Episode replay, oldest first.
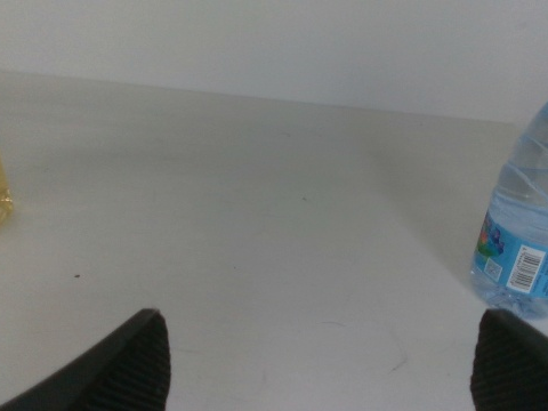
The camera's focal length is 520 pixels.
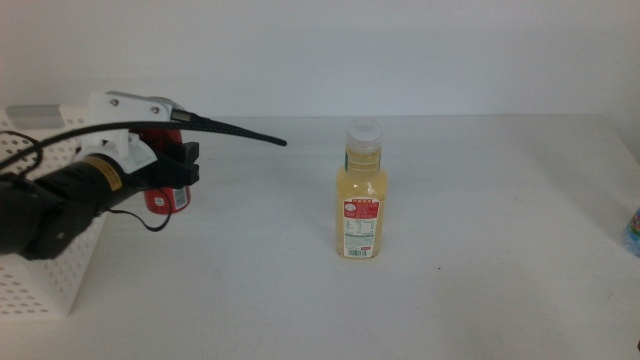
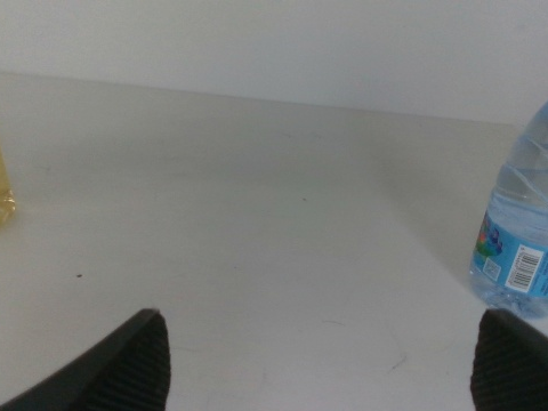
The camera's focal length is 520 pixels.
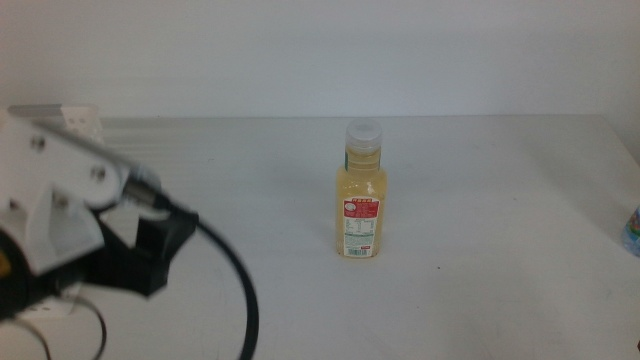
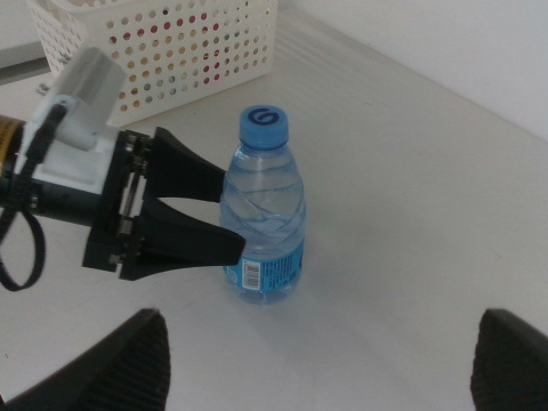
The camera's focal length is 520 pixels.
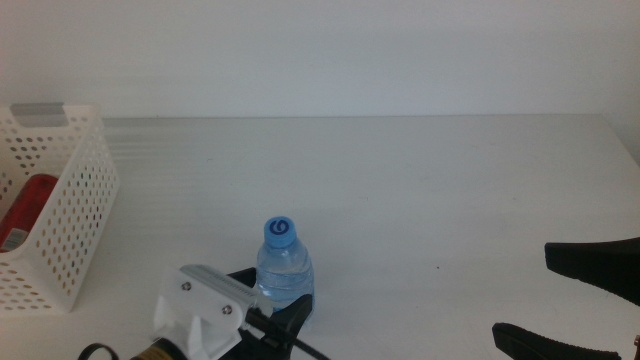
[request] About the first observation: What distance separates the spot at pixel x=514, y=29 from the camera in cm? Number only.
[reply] 54.9
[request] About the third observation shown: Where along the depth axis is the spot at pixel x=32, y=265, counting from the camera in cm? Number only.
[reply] 35.8
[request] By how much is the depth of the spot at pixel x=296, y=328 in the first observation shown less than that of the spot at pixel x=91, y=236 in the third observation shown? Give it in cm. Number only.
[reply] 6.8
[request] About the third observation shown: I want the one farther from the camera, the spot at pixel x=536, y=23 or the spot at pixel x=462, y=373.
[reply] spot at pixel x=536, y=23
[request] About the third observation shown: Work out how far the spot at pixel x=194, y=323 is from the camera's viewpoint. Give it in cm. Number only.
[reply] 32.0
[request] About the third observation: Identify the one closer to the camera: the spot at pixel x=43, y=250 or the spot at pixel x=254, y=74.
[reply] spot at pixel x=43, y=250
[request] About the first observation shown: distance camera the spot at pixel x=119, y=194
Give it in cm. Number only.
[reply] 43.1
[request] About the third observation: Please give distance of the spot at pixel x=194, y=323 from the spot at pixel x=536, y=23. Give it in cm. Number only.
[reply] 48.1
